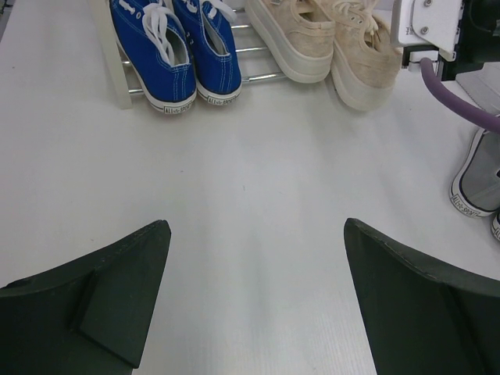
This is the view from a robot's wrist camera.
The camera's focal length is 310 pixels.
Prompt: If paint floods the photo upward from the bottom, does the beige sneaker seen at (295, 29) stay clear of it longer than the grey shoe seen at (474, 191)?
Response: yes

Prompt: Suppose the beige sneaker is pushed on its right side, camera view. Does it slide toward the grey shoe?
Response: no

Prompt: In a Cartesian frame with y pointing up over the image, would subtracting the y of the beige sneaker from the y of the grey shoe give a negative or positive number?
Response: negative

Prompt: If the beige sneaker and the grey shoe were packed into a tray keeping their left-to-right order from the photo, which end would the beige sneaker go in, left or right?
Response: left

